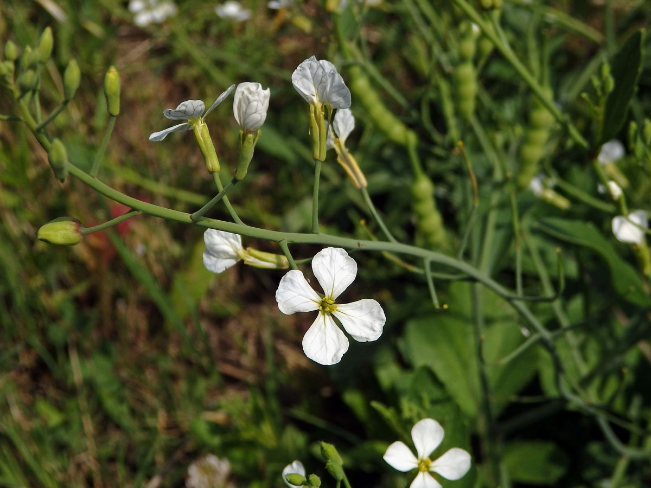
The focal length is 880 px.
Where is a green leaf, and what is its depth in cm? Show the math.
Pixel: (622, 84)
Edges: (602, 143), (639, 30)
Apparent size = sqrt((639 - 602)^2 + (143 - 30)^2) = 119 px
True size ≈ 3.0 cm
Distance = focal length * true size / apparent size = 880 * 3.0 / 119 = 22.2 cm
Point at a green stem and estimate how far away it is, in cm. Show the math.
Pixel: (316, 198)
Edges: (314, 233), (317, 159)
Apparent size = sqrt((317 - 314)^2 + (233 - 159)^2) = 74 px
True size ≈ 1.5 cm
Distance = focal length * true size / apparent size = 880 * 1.5 / 74 = 17.8 cm
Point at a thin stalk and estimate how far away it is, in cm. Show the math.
Pixel: (102, 147)
Edges: (92, 176), (113, 116)
Apparent size = sqrt((113 - 92)^2 + (176 - 116)^2) = 64 px
True size ≈ 1.2 cm
Distance = focal length * true size / apparent size = 880 * 1.2 / 64 = 16.5 cm
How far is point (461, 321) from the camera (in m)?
0.269
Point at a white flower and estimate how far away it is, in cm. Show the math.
Pixel: (346, 313)
Edges: (312, 260), (348, 347)
Apparent size = sqrt((348 - 312)^2 + (347 - 260)^2) = 94 px
True size ≈ 1.9 cm
Distance = focal length * true size / apparent size = 880 * 1.9 / 94 = 17.8 cm
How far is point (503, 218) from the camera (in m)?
0.274
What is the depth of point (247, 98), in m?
0.174
